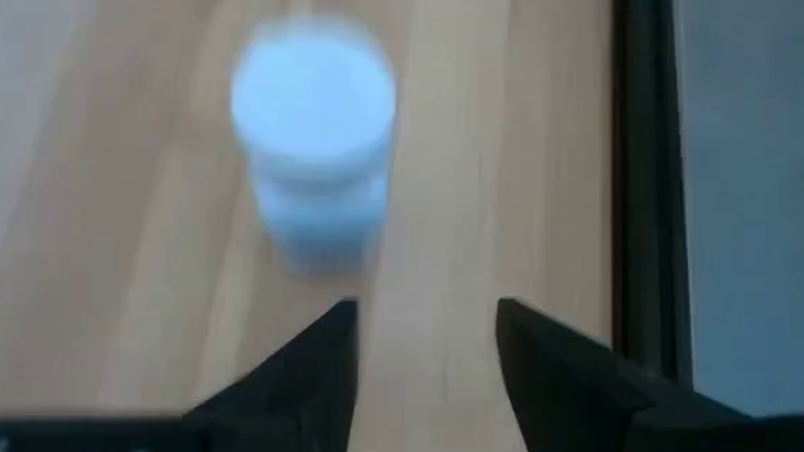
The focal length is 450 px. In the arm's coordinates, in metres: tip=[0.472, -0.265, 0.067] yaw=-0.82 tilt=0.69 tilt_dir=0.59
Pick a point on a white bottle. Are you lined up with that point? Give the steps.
White bottle: at (312, 141)
Spot straight below the gripper: (389, 351)
Error right in the picture ≈ -0.030 m
Error up in the picture ≈ 0.039 m
Picture right, in the arm's axes = (cos(yaw), sin(yaw)) = (cos(-0.82), sin(-0.82)) = (0.682, -0.731)
Picture up, in the arm's axes = (-sin(yaw), cos(yaw)) = (0.731, 0.682)
Move = error right × picture right + error up × picture up = -0.030 × (0.682, -0.731) + 0.039 × (0.731, 0.682) = (0.008, 0.049) m
Target = tip + move = (0.472, -0.265) + (0.008, 0.049) = (0.480, -0.216) m
Length of the move = √(0.008² + 0.049²) = 0.050 m
Lined up (within 0.02 m)? 0.050 ≥ 0.02, so no
